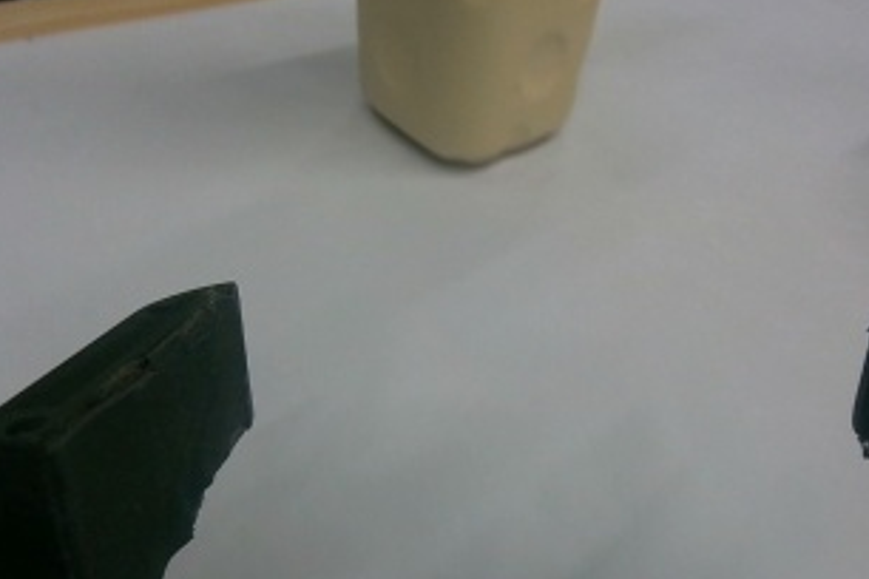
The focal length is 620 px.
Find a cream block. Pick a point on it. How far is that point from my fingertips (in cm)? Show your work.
Where the fingertips would meet: at (546, 327), depth ≈ 11.4 cm
Cream block: at (475, 9), depth ≈ 22.2 cm
Forward = object depth − fingertip depth = 22.2 − 11.4 = 10.8 cm
Right of the fingertips ≈ -1.6 cm
Down from the fingertips ≈ -10.7 cm
Distance = √(forward² + right² + down²) = √(10.8² + (-1.6)² + (-10.7)²) = 15.3 cm
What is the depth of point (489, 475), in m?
0.18
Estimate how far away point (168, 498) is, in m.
0.07
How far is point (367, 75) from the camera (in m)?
0.28
